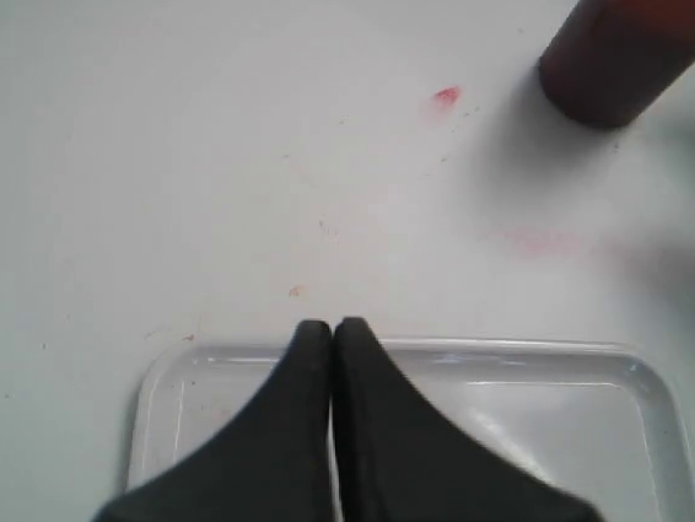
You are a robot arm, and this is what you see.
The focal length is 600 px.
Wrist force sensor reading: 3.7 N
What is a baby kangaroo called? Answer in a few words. A joey
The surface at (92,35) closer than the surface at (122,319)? No
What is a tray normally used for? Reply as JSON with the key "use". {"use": "holding or carrying items"}
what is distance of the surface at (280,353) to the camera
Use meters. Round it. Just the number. 0.30
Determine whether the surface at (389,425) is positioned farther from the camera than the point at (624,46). No
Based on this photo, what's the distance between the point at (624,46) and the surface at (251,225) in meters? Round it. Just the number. 0.21
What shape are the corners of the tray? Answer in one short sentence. The tray's visible corners are rounded.
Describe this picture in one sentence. A robot gripper with two black fingers is over a silvery tray on a white surface with reddish marks, and a dark reddish-brown object is partly visible at the top right.
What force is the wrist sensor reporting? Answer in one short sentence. The wrist sensor is reporting 3.7 N.
